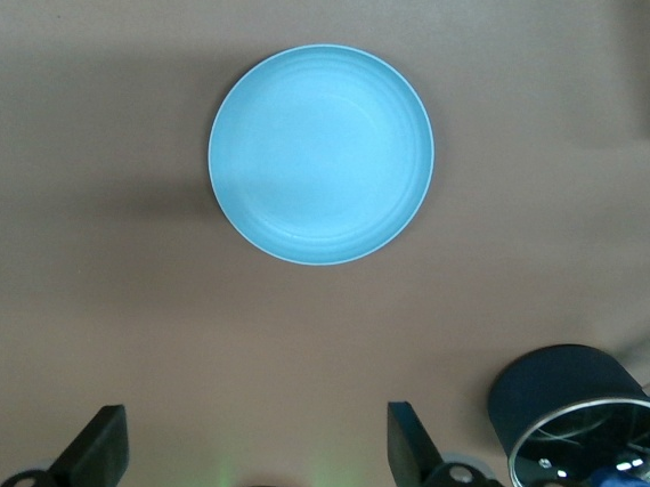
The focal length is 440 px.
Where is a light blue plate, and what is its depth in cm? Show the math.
Location: (322, 148)
Edges: (209, 154), (432, 154)
Size in the image = 432 - 209 = 223 px
True size ≈ 20.1 cm
Distance from the camera = focal length * true size / size in the image = 440 * 20.1 / 223 = 39.7 cm
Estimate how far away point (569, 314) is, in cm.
47.4
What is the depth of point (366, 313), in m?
0.484
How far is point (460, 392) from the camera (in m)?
0.531
